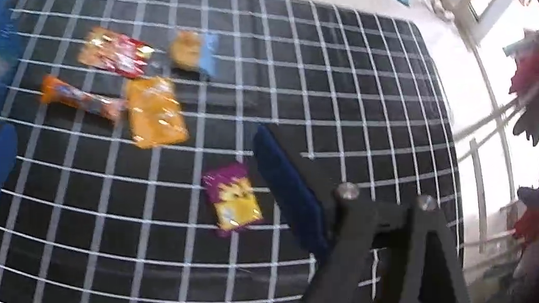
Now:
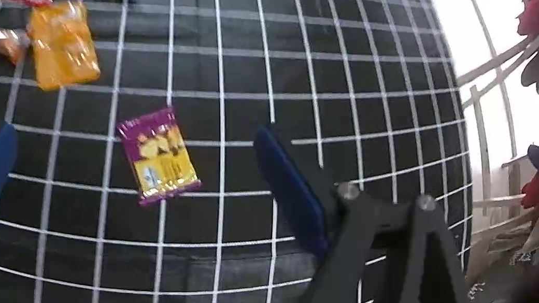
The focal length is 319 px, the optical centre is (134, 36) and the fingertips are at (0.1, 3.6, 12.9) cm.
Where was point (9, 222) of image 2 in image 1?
[110, 254]
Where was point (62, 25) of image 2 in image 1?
[155, 95]
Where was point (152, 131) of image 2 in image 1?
[228, 181]
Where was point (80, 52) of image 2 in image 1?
[170, 118]
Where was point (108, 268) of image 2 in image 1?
[192, 286]
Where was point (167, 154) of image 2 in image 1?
[239, 198]
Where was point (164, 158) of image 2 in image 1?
[237, 201]
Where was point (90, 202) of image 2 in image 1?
[178, 236]
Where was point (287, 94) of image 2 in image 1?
[323, 152]
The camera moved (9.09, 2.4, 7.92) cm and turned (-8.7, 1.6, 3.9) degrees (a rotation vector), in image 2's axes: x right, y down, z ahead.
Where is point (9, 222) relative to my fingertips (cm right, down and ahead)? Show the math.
Same point in image 1: (110, 254)
Lens distortion: too large to triangulate
Depth ≈ 23.0 cm
Right of the camera ≈ -11.1 cm
Down from the camera ≈ 16.4 cm
Offset = (right, down, depth) − fingertips = (-11.1, 16.4, 23.0) − (0.1, 3.6, 12.9) = (-11.2, 12.8, 10.1) cm
Is that point where the fingertips would close? no
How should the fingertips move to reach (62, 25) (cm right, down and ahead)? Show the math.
Same point in image 1: (155, 95)
Lens distortion: small
Without the rotation = (155, 95) rotated by (8.7, -1.6, -3.9) degrees = (148, 45)
Disparity in x = 148 − 62 = 86 px
Pixels from centre = 148 − 134 = 14 px
Depth = (focal length × move right − pixels from centre × move ahead) ÷ disparity = (319 × 9.09 − 14 × 7.92) ÷ 86 = (2899.71 − 110.88) ÷ 86 = 2788.83 ÷ 86 = 32.4 cm
Right of the camera = (x − centre x) × depth ÷ focal length = (62 − 134) × 32.4 ÷ 319 = -7.3 cm
Down from the camera = (y − centre y) × depth ÷ focal length = (25 − 36) × 32.4 ÷ 319 = -1.1 cm
Offset = (right, down, depth) − fingertips = (-7.3, -1.1, 32.4) − (0.1, 3.6, 12.9) = (-7.4, -4.7, 19.5) cm
Is that point where the fingertips would close? no
